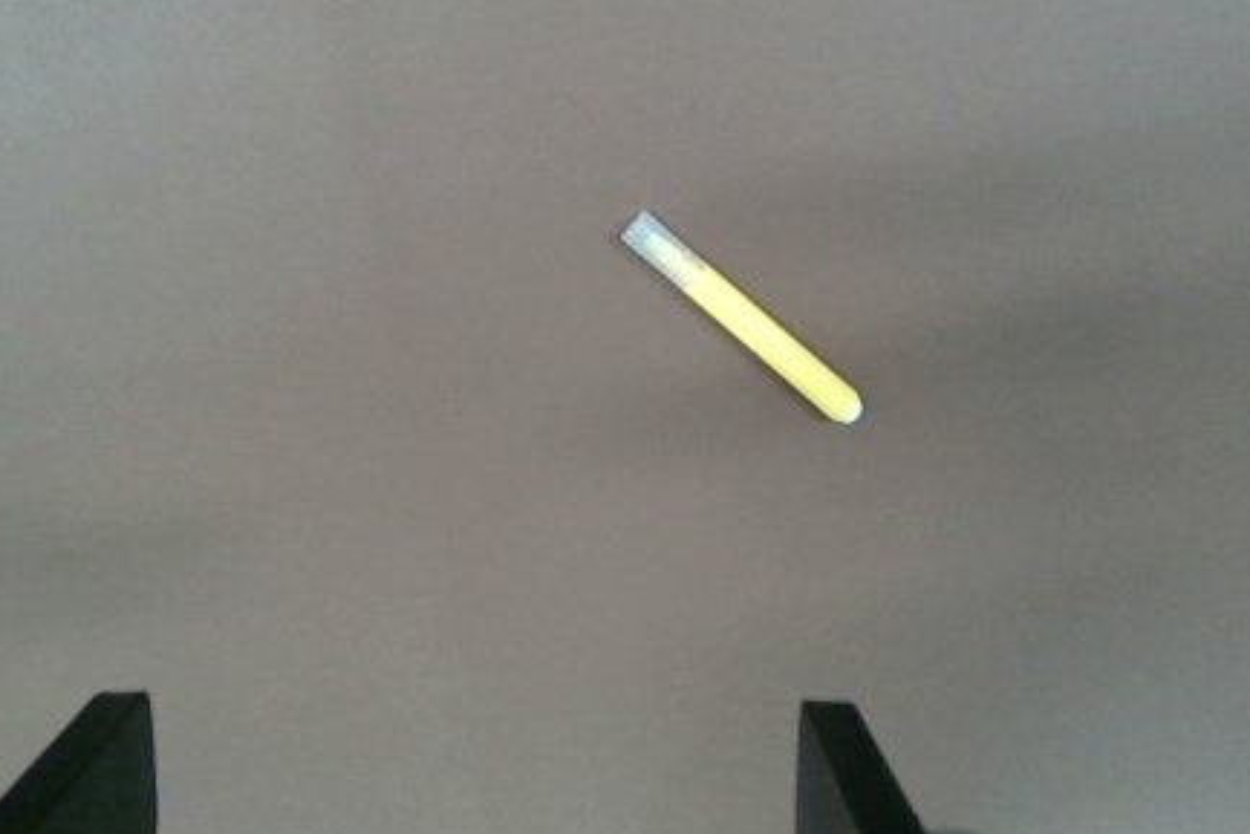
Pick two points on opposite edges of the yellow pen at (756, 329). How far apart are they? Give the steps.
Physical size ≈ 13.7 cm
Endpoints: (630, 222), (858, 417)
Size in the image = √((858 - 630)² + (417 - 222)²) = 300 px
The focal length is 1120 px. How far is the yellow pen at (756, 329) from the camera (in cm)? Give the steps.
Depth = focal length × physical size / size in the image = 1120 × 13.7 / 300 = 51.1 cm
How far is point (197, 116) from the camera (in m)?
0.459
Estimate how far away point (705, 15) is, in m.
0.462
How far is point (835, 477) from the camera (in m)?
0.514
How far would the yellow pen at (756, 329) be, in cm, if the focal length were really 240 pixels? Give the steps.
Depth = focal length × physical size / size in the image = 240 × 13.7 / 300 = 11.0 cm
